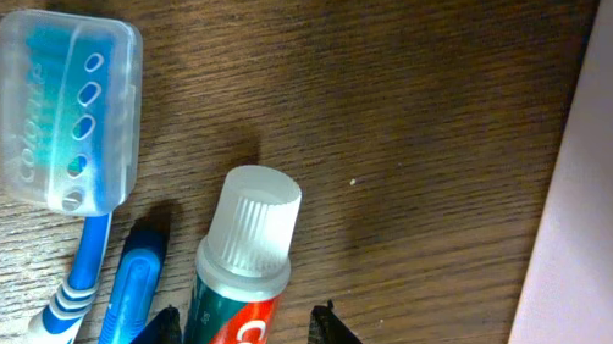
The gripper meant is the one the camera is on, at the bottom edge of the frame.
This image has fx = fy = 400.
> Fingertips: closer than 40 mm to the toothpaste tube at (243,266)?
Yes
